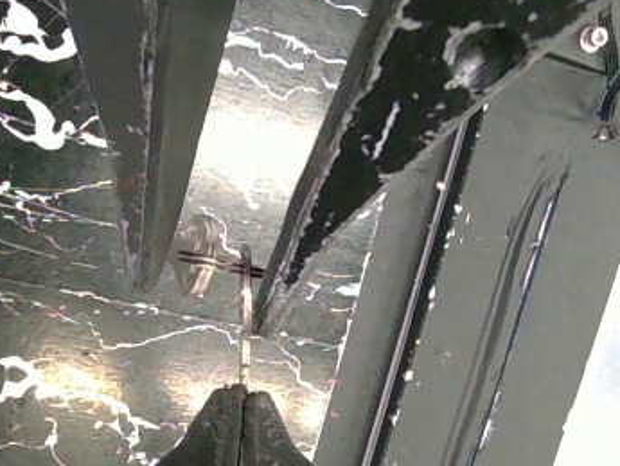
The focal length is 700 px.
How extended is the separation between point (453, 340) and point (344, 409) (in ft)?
0.25

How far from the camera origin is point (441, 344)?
0.42 meters

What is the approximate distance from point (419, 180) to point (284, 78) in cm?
9.8

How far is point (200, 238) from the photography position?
36.4 centimetres

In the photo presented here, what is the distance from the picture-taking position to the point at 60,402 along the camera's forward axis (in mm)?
350

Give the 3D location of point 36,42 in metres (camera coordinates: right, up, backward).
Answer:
(-0.128, 0.089, -0.328)

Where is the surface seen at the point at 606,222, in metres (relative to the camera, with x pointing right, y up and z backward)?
(0.177, 0.005, -0.439)

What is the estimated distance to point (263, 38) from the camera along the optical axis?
0.36m

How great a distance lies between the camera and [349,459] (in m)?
0.41

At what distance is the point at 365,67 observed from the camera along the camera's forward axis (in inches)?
3.48

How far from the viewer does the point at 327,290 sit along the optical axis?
391 mm

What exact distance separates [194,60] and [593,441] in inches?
17.17

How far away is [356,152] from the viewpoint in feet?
0.33

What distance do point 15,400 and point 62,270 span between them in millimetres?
72

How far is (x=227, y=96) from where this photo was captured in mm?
360

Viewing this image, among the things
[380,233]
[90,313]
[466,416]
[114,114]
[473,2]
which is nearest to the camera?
[473,2]

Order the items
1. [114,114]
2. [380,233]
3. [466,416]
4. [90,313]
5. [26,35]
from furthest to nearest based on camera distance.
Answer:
[466,416], [380,233], [90,313], [26,35], [114,114]

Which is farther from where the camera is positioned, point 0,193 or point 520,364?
point 520,364

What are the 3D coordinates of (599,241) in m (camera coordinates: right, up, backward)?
(0.174, -0.006, -0.440)

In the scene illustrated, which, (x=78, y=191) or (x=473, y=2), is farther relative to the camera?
(x=78, y=191)

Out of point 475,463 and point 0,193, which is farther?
point 475,463

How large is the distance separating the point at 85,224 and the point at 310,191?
261mm

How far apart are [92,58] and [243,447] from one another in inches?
2.40
